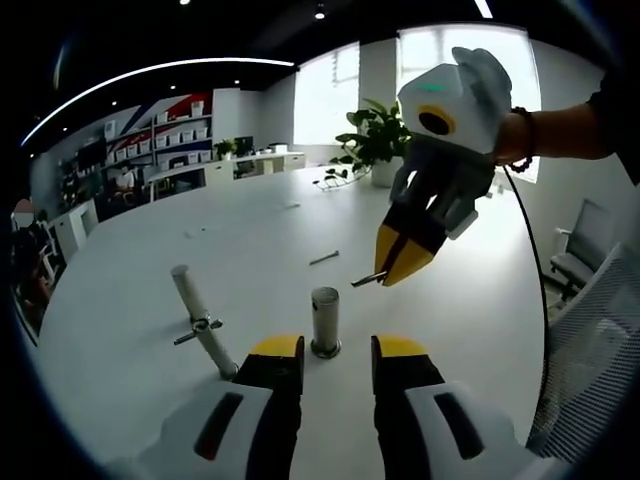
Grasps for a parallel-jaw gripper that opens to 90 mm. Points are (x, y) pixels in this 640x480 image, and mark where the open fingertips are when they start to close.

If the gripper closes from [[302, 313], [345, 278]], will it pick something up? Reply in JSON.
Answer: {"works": false, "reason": "slips"}

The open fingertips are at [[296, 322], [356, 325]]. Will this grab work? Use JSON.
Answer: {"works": true}

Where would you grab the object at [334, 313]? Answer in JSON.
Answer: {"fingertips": [[303, 320], [349, 326]]}

